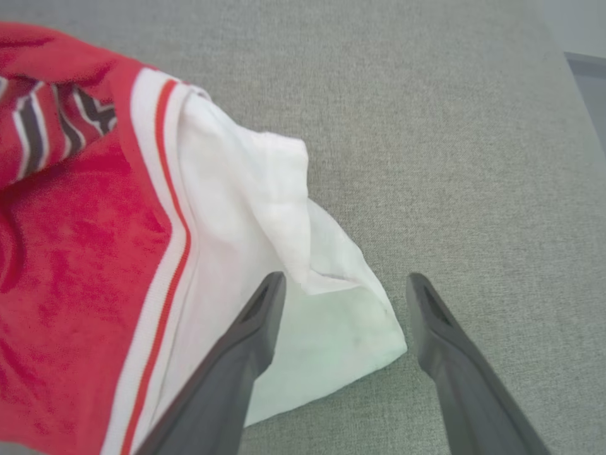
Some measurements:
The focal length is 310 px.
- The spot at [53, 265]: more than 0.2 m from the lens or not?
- No
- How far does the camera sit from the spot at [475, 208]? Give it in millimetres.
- 177 mm
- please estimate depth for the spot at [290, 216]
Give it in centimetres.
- 12.4 cm
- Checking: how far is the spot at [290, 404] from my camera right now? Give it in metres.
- 0.141 m
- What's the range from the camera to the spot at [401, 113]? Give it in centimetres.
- 19.4 cm
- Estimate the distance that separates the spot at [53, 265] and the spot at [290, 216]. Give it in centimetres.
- 11.3 cm
